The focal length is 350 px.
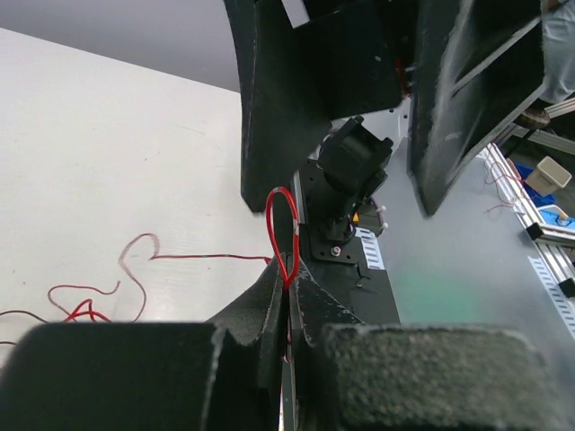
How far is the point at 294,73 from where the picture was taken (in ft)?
0.521

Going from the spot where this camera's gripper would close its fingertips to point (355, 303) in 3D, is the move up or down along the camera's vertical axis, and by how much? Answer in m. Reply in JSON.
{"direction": "down", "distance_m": 0.090}

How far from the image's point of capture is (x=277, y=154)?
5.95 inches

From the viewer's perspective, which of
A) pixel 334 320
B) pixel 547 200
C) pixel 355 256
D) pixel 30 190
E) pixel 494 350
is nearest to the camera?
pixel 494 350

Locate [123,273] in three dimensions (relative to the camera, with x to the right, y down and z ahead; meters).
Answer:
(-0.180, 0.057, 0.379)

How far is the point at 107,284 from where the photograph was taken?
366 millimetres

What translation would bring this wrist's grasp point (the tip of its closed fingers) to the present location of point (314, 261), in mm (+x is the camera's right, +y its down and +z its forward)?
(35, 37, 324)

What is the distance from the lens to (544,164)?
2598 mm

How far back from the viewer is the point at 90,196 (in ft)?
1.376

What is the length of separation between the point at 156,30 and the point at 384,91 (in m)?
0.579

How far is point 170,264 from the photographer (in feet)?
1.326

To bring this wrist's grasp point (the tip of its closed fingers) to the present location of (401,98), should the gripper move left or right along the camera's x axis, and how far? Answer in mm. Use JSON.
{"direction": "right", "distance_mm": 55}

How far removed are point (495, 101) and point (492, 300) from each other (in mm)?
516

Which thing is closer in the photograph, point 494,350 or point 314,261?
point 494,350

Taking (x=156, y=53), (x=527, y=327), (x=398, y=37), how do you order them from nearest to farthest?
(x=398, y=37), (x=527, y=327), (x=156, y=53)

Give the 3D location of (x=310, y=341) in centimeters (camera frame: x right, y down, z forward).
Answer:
(0.2, 1.4, 4.0)

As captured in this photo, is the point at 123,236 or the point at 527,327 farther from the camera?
the point at 527,327

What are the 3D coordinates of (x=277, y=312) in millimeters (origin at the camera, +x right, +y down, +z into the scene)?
(-3, 22, 86)

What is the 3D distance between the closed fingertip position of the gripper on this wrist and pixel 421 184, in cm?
6.8

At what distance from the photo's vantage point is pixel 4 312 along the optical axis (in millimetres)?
319

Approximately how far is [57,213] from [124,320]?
0.150 meters

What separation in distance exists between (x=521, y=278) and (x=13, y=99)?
2.739ft

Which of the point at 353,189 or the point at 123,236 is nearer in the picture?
the point at 123,236

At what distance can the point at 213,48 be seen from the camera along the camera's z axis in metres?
0.639

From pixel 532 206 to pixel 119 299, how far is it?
2.792 ft

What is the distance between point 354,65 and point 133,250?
0.329 meters

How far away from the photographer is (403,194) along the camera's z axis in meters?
0.644
